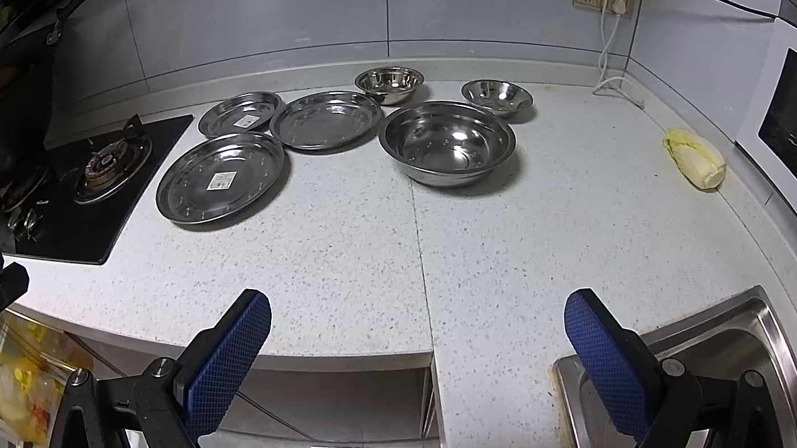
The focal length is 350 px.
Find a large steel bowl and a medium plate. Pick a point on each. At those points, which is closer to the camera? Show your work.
Large steel bowl: at (450, 142), depth ≈ 52.2 cm
Medium plate: at (326, 119), depth ≈ 58.9 cm
Compare the depths: 52.2 < 58.9
Answer: large steel bowl
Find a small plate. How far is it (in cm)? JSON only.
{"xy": [241, 114], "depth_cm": 62.3}
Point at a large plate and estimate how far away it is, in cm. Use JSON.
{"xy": [221, 178], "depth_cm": 47.1}
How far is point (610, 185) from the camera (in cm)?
46.5
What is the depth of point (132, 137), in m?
0.540
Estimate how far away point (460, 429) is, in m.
0.235
